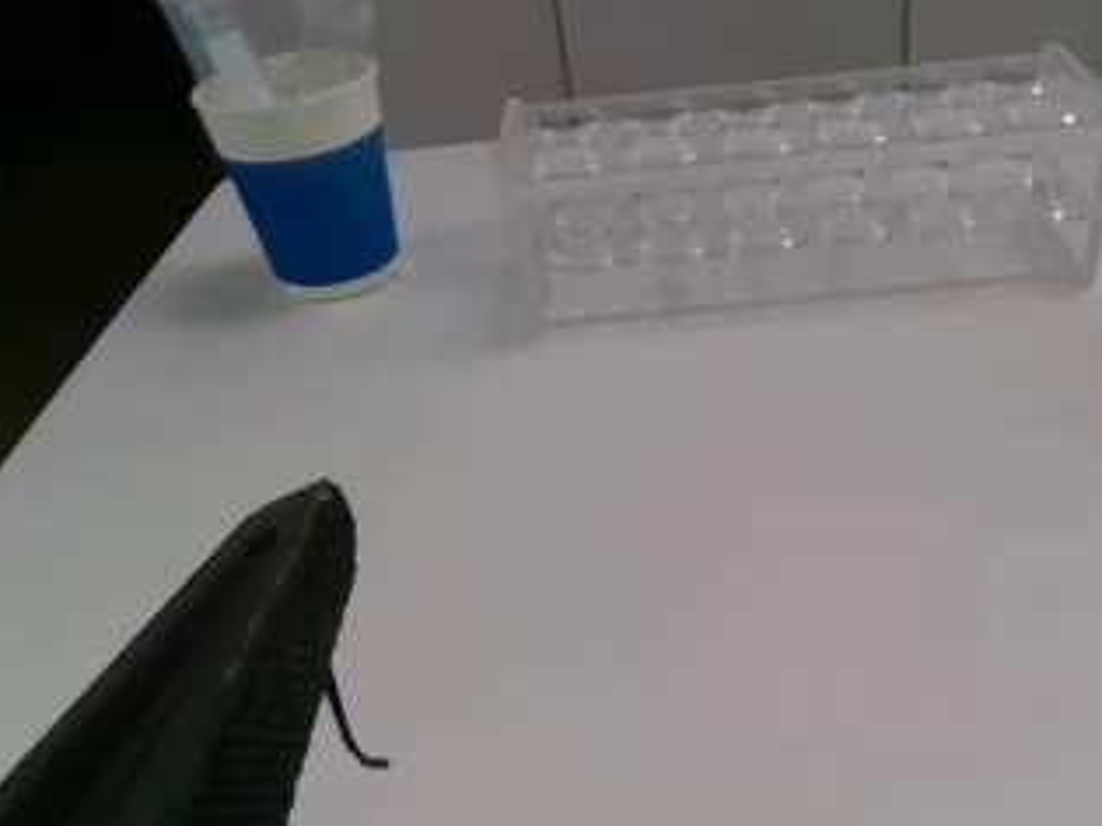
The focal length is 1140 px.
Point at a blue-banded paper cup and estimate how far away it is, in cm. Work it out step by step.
Position in the image: (302, 145)
Edge pixels: (288, 101), (329, 300)
Apparent size = sqrt((329 - 288)**2 + (300 - 101)**2) = 203 px
Physical size ~ 8.7 cm
Distance = focal length * physical size / apparent size = 1140 * 8.7 / 203 = 48.9 cm
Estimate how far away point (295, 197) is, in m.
0.478
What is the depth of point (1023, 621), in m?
0.318
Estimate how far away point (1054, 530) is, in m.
0.347
